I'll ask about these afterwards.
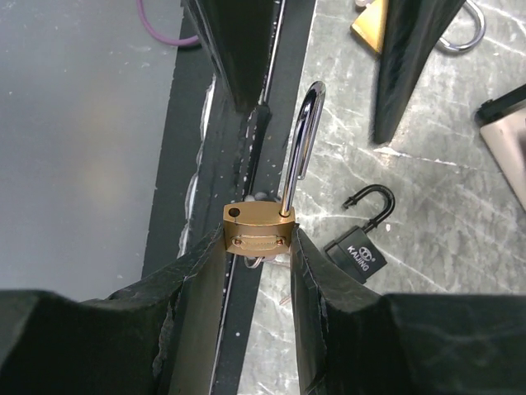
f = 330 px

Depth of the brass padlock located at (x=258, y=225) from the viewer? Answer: 13.2 centimeters
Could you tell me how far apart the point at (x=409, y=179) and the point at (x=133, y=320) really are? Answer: 36.7 centimeters
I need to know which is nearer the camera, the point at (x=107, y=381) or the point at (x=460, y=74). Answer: the point at (x=107, y=381)
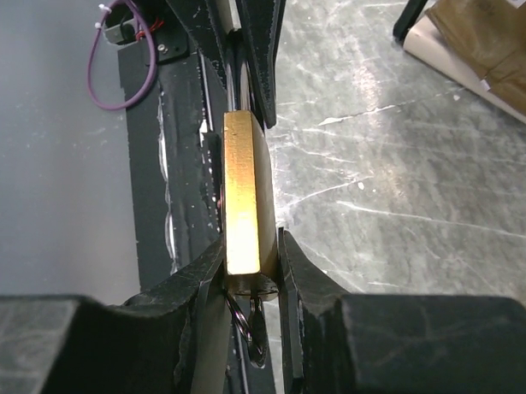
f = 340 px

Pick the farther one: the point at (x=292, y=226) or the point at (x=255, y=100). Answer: the point at (x=292, y=226)
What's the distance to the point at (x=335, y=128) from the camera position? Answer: 39.7 centimeters
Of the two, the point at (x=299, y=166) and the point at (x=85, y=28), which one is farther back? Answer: the point at (x=85, y=28)
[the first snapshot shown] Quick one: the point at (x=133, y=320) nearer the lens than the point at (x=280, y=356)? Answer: yep
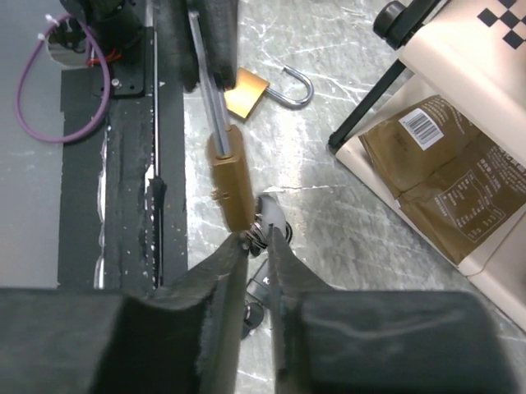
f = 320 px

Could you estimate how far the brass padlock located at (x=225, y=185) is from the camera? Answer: 10.1 centimeters
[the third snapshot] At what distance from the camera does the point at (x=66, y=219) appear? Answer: 40.5 centimeters
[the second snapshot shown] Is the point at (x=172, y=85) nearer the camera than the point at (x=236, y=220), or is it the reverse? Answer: the point at (x=236, y=220)
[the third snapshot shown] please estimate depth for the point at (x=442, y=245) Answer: 38.6 centimeters
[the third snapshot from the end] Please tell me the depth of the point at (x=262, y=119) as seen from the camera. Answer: 39.6 centimeters
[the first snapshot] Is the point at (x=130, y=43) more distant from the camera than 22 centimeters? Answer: yep
